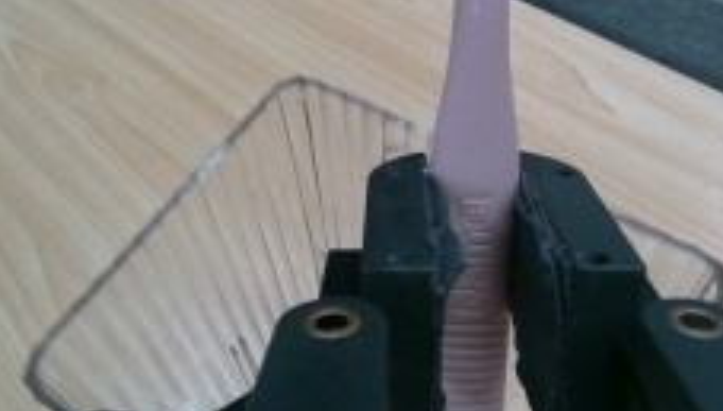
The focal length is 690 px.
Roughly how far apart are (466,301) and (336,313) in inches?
1.08

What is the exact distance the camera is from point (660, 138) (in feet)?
1.00

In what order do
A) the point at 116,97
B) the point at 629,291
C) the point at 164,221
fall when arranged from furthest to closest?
the point at 116,97 → the point at 164,221 → the point at 629,291

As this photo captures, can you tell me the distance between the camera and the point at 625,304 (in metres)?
0.07

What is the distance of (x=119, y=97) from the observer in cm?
34.8

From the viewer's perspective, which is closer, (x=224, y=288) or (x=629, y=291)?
(x=629, y=291)

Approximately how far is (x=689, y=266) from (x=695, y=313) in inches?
2.81

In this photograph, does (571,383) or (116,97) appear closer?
(571,383)

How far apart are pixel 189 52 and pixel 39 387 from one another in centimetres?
25.5

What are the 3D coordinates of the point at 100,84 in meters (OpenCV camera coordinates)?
(-0.130, -0.061, 0.355)

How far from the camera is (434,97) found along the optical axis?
0.33 meters

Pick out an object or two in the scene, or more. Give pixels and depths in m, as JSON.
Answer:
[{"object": "pink toothbrush", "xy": [476, 109], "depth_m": 0.086}, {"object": "cup", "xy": [218, 253], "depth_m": 0.173}]

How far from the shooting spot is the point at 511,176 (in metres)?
0.09

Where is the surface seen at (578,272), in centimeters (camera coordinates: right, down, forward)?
(2.3, 0.7, 7.3)

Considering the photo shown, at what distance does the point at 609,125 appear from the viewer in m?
0.31

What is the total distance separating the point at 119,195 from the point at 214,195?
0.525 feet

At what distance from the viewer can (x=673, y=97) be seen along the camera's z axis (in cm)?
32.1

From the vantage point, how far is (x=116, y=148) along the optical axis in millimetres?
326
